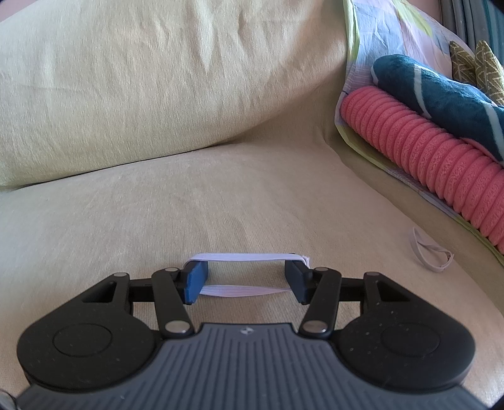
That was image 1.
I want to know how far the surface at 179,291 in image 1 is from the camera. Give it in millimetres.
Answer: 85 mm
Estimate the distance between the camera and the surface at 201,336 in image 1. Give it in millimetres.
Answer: 52 mm
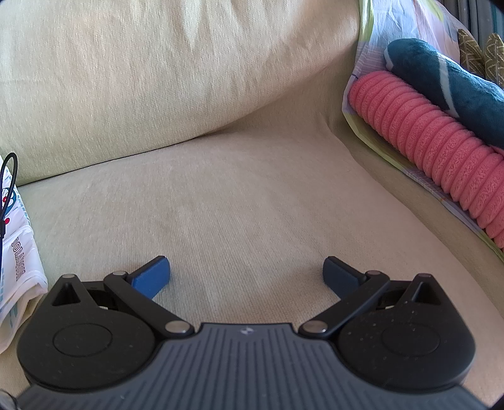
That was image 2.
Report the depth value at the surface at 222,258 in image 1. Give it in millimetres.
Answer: 127 mm
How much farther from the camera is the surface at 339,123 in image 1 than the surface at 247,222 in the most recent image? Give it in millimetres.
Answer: 232 mm
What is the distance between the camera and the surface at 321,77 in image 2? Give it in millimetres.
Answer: 282 mm
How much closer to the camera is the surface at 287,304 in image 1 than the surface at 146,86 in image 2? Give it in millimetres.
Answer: 46 mm
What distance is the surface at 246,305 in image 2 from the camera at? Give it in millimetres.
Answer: 108 mm
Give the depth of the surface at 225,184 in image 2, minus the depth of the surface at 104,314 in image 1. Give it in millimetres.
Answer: 136 mm
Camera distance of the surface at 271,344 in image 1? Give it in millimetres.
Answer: 49 mm
